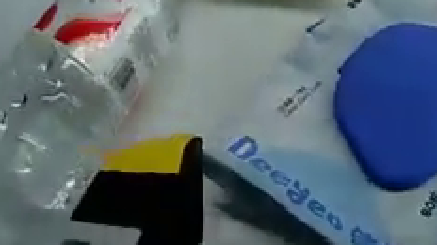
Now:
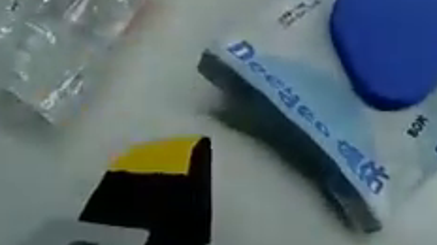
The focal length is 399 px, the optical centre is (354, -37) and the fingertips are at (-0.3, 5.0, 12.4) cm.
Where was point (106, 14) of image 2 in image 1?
[100, 113]
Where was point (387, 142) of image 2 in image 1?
[400, 223]
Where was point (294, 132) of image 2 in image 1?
[306, 229]
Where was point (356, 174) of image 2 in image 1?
out of view
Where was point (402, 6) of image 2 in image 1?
[407, 78]
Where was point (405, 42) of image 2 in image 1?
[413, 118]
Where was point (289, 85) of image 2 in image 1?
[296, 179]
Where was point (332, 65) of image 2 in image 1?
[339, 150]
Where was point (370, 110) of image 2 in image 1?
[382, 193]
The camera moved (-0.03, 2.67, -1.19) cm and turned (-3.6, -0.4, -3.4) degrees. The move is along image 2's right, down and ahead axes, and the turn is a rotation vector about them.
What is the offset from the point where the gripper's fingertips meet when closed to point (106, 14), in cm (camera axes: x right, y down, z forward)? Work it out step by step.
In image 1: (100, 113)
Lens distortion: too large to triangulate
Depth by eye ≈ 15.0 cm
Right of the camera ≈ -10.9 cm
Down from the camera ≈ 2.2 cm
From the fingertips = (right, down, depth) - fingertips = (-10.9, 2.2, 15.0) - (-0.3, 5.0, 12.4) = (-10.6, -2.8, 2.6) cm
Would closing now pinch that exact spot? no
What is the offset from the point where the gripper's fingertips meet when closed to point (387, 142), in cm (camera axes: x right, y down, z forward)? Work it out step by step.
In image 1: (400, 223)
Lens distortion: too large to triangulate
Depth by eye ≈ 16.6 cm
Right of the camera ≈ 1.4 cm
Down from the camera ≈ 8.0 cm
From the fingertips = (right, down, depth) - fingertips = (1.4, 8.0, 16.6) - (-0.3, 5.0, 12.4) = (1.7, 3.0, 4.2) cm
Would closing now pinch that exact spot? no
